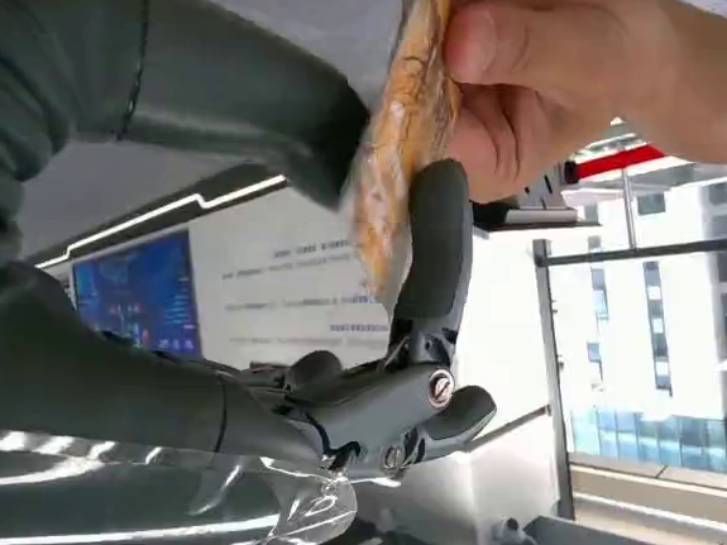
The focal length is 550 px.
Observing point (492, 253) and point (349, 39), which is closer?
point (349, 39)

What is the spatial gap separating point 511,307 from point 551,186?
2575 mm

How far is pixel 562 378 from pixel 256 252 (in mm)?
2723

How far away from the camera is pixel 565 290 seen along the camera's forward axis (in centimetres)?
413.2

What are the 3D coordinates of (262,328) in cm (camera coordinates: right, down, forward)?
(-85.5, 47.6, 476.0)

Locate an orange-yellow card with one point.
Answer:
[406, 148]

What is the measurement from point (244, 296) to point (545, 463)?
2824 millimetres

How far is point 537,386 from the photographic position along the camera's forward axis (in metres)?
3.905

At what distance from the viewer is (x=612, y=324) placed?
391.7 centimetres

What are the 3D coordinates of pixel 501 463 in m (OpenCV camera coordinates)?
(0.885, 1.221, 3.446)

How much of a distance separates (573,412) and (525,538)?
118.4 centimetres

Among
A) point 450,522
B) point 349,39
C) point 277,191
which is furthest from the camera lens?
point 277,191

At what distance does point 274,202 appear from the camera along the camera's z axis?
14.931 ft

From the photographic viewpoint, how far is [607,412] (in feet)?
13.080

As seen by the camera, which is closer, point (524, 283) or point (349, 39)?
point (349, 39)

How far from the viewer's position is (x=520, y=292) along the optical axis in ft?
12.826

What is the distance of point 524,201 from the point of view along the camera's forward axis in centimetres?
121.8

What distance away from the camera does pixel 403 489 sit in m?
3.605
